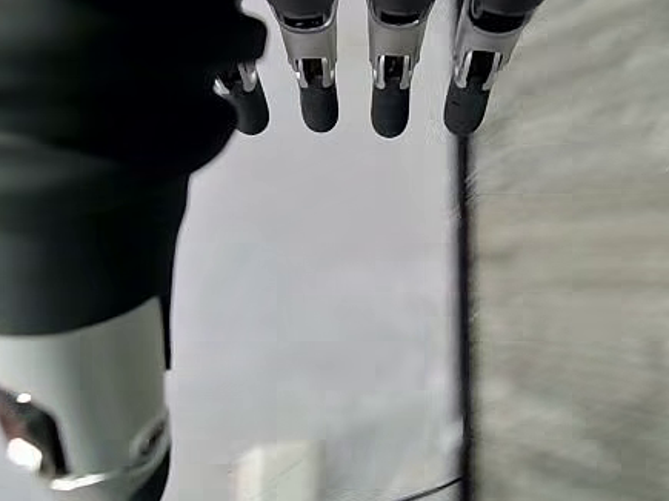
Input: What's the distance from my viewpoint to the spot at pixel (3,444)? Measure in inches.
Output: Roughly 17.3 in.
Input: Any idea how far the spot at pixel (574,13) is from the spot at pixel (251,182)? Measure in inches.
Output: It's about 21.8 in.
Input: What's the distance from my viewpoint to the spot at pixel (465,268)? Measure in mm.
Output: Approximately 814 mm.
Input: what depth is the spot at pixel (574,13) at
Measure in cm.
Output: That's 71.6 cm.
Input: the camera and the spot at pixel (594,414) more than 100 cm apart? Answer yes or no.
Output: no
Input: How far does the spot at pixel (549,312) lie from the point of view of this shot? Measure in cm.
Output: Approximately 73.0 cm.
